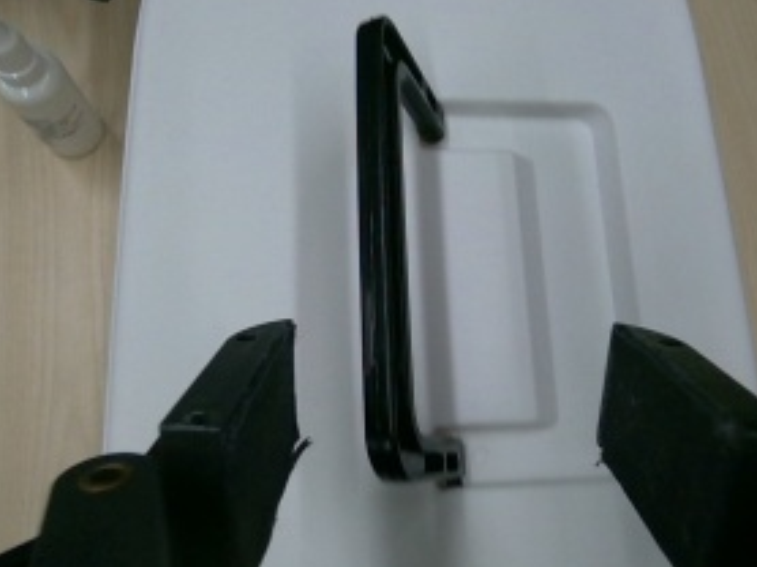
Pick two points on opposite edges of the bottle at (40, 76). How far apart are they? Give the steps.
Real size: about 2.8 cm
Edges: (11, 102), (59, 61)
Size in the image = sqrt((59 - 11)^2 + (102 - 61)^2) = 63 px
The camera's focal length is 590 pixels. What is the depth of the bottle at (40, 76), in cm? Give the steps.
Distance = focal length * real size / size in the image = 590 * 2.8 / 63 = 26.2 cm
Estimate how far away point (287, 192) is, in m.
0.16
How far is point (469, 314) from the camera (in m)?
0.16
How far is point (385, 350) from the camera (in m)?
0.12
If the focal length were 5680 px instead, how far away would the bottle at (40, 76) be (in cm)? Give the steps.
Distance = focal length * real size / size in the image = 5680 * 2.8 / 63 = 252.4 cm
